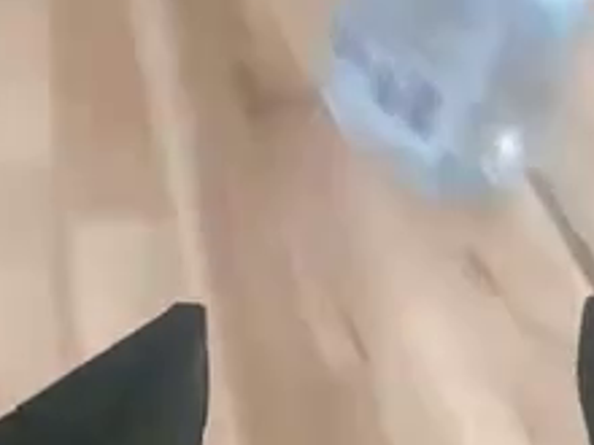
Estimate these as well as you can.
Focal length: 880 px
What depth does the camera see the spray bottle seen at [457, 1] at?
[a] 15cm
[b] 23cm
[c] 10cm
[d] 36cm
d
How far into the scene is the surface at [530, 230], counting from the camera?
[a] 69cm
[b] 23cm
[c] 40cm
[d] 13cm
c
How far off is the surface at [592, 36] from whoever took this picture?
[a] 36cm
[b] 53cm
b
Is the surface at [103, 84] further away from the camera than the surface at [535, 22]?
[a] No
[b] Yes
b
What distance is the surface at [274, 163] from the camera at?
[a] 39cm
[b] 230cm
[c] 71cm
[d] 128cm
a
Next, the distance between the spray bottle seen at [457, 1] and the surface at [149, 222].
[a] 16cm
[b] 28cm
a
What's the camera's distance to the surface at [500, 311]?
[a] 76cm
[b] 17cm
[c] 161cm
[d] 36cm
d
